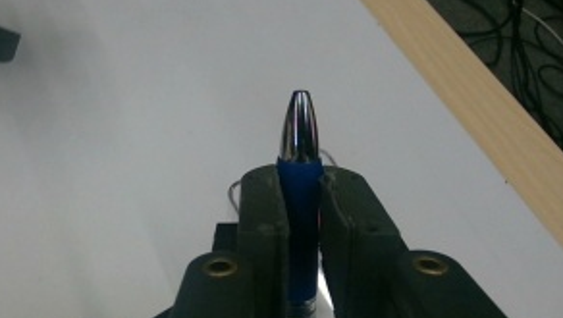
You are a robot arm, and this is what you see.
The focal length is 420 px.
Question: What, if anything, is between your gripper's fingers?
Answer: A blue pen with a silver tip

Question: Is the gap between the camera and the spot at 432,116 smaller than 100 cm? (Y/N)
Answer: Y

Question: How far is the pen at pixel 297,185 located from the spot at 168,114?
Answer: 27.3 cm

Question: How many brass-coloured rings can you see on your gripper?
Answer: Two

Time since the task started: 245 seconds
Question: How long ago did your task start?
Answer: 245 seconds

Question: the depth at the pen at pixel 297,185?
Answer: 10.3 cm

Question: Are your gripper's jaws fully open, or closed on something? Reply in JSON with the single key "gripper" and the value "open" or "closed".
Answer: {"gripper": "closed"}

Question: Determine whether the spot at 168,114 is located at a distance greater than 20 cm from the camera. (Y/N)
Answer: Y

